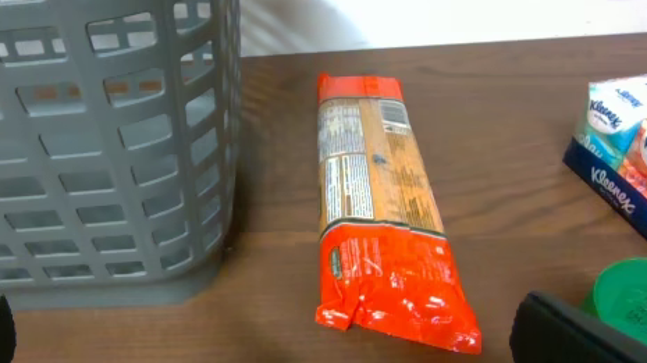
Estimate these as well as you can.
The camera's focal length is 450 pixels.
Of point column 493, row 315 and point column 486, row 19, point column 493, row 315 is lower.
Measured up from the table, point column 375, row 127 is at 1.2 inches.
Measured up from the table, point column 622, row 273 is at 3.3 inches.
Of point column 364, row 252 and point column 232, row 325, point column 232, row 325 is lower.
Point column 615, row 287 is 3.3 inches above the table.
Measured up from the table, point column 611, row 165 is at 1.2 inches.
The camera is 9.7 inches above the table.
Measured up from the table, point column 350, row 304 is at 0.8 inches.
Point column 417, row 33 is 0.6 inches above the table.
